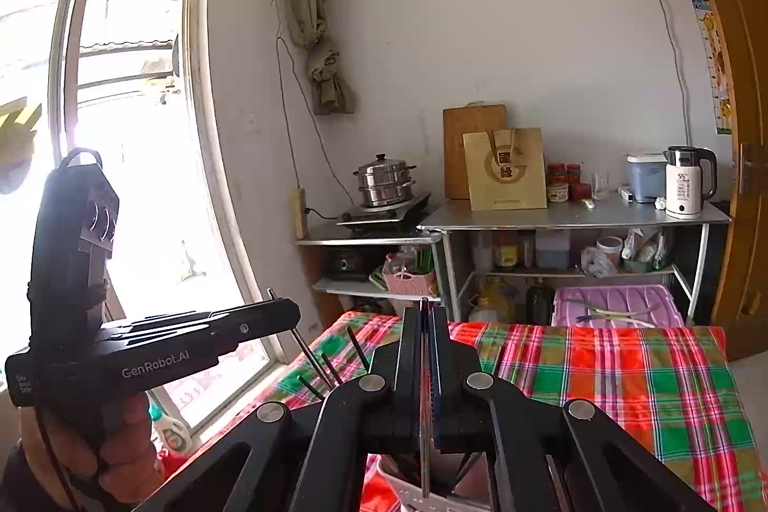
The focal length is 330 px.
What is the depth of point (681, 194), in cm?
83.2
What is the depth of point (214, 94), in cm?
105.7
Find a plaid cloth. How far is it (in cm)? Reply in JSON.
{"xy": [665, 383], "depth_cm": 34.3}
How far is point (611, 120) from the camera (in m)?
1.219
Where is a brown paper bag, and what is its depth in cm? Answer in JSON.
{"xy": [506, 170], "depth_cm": 123.3}
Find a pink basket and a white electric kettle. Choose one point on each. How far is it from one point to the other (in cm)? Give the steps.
Pink basket: pixel (412, 285), depth ~ 132.8 cm
White electric kettle: pixel (685, 199), depth ~ 82.1 cm
Offset in the image plane ~ 98.2 cm
Depth offset = 132.8 - 82.1 = 50.7 cm
Total distance = sqrt(offset in the image plane**2 + depth offset**2) = sqrt(98.2**2 + 50.7**2) = 110.5 cm
